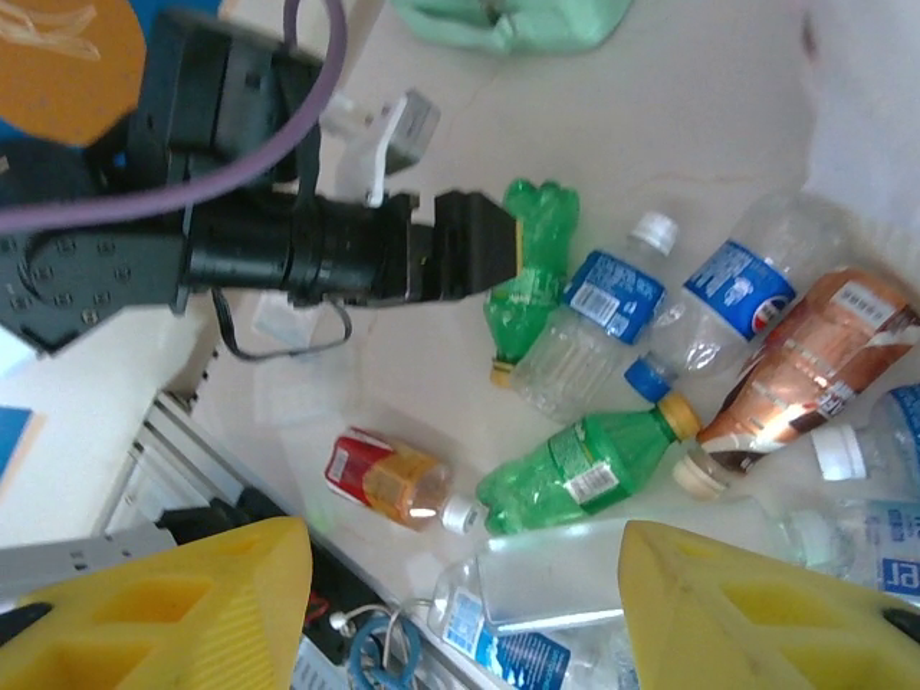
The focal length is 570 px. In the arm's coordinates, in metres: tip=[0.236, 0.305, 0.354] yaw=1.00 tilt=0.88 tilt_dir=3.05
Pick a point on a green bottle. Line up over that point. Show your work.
Green bottle: pixel (590, 467)
Spot straight below the gripper: (704, 520)
Offset right in the image ≈ -0.059 m
Offset up in the image ≈ 0.033 m
Image right, in the arm's axes = (cos(yaw), sin(yaw)) = (cos(1.00), sin(1.00)) = (0.540, 0.841)
Image up, in the arm's axes = (-sin(yaw), cos(yaw)) = (-0.841, 0.540)
Move = offset right × image right + offset up × image up = -0.059 × (0.540, 0.841) + 0.033 × (-0.841, 0.540) = (-0.060, -0.032) m
Target = tip + move = (0.236, 0.305) + (-0.060, -0.032) = (0.176, 0.273) m
Length of the move = √((-0.060)² + (-0.032)²) = 0.068 m
Lined up before the move (within 0.02 m)? 0.068 ≥ 0.02, so no
